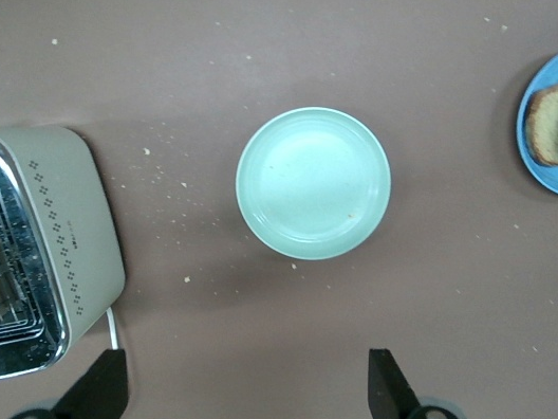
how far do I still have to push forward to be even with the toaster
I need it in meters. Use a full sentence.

The approach depth from the fingertips to the toaster is about 0.219 m.

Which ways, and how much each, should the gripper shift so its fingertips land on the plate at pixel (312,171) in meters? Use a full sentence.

Relative to the gripper's fingertips, the plate at pixel (312,171) is positioned 0.059 m to the right, 0.069 m up and 0.387 m forward.

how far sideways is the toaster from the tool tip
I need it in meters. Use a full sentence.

The left-right offset of the toaster with respect to the end effector is 0.223 m to the left.

